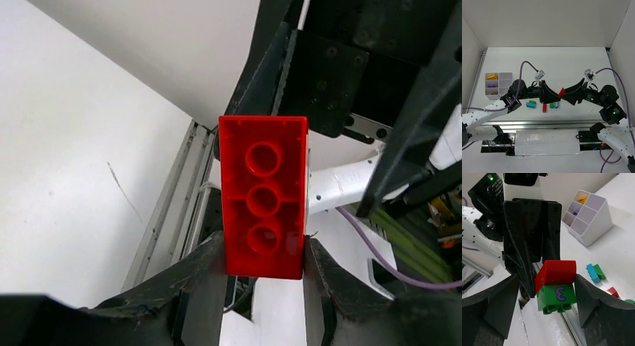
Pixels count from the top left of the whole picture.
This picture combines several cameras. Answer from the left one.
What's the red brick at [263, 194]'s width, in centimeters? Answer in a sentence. The breadth of the red brick at [263, 194] is about 3.3cm.
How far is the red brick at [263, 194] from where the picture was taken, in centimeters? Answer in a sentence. The depth of the red brick at [263, 194] is 13.1cm.
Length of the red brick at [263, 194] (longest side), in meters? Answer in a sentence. Lengthwise, the red brick at [263, 194] comes in at around 0.063m.
